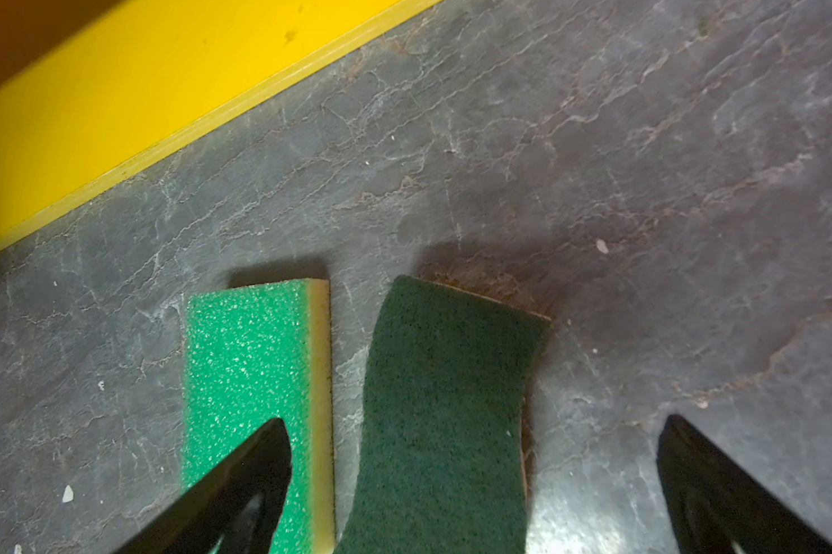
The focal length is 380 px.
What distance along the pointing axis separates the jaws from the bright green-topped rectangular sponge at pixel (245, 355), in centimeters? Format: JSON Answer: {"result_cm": 7.2}
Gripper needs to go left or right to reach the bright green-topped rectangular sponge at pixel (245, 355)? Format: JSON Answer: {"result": "left"}
